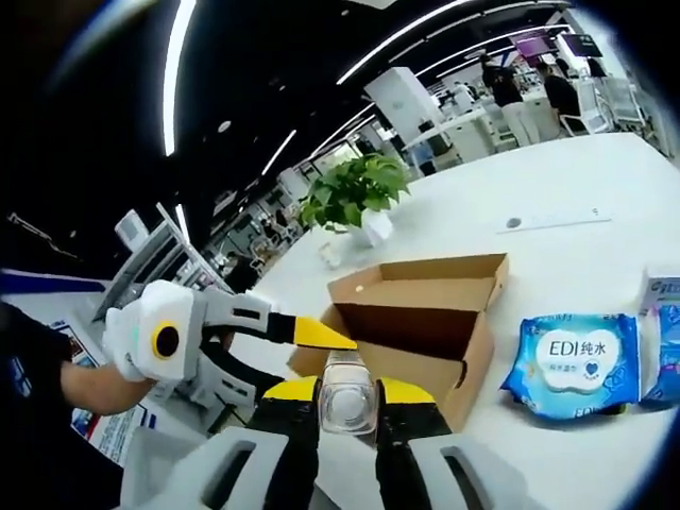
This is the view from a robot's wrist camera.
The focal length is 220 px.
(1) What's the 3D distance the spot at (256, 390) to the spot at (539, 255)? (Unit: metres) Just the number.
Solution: 0.443
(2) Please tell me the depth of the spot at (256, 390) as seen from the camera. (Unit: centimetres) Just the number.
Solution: 14.6
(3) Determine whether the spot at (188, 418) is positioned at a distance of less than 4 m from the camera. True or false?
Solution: True.
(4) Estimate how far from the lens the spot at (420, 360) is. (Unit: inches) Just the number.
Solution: 12.3
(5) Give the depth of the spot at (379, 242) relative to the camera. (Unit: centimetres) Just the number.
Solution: 75.6
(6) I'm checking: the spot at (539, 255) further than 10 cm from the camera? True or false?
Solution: True.
